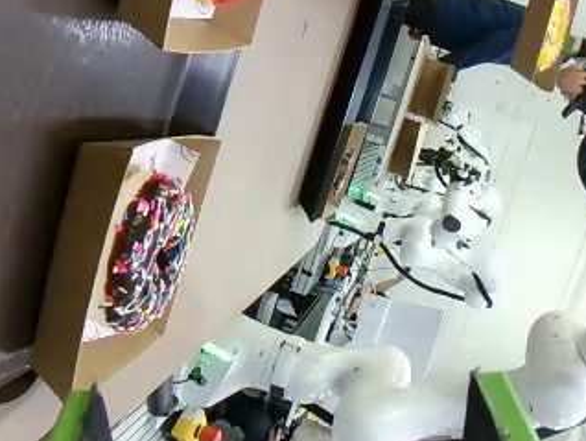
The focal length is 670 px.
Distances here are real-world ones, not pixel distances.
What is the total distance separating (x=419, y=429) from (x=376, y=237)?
1792 millimetres

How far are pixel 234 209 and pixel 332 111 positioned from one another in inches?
12.51

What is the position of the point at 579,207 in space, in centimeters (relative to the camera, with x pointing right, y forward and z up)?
(207.0, 453.3, 7.2)

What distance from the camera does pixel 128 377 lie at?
52.1 cm

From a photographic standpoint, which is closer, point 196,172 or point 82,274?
point 82,274

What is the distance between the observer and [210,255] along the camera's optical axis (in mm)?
640

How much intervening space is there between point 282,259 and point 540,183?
399.3 centimetres

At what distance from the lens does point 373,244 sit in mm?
3124

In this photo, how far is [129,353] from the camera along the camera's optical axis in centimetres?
40.7

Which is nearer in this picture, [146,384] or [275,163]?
[146,384]

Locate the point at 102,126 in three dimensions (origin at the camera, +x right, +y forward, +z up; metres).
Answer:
(-0.101, 0.340, 0.049)

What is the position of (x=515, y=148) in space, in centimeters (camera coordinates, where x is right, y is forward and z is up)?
(159.5, 459.7, 50.3)

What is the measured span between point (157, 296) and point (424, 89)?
2494mm

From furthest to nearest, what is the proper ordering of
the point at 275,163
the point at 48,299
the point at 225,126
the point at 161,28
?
the point at 275,163 > the point at 225,126 > the point at 48,299 > the point at 161,28

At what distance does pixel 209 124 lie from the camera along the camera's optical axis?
44.2cm

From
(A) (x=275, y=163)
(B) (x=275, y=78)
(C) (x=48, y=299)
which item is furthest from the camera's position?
(A) (x=275, y=163)

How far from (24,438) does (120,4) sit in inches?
10.08

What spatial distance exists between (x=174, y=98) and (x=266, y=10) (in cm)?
17.5

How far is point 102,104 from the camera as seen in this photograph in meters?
0.334

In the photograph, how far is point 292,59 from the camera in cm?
68.1

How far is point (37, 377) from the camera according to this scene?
356mm

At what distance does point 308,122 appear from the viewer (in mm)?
856

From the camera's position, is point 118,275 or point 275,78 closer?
point 118,275
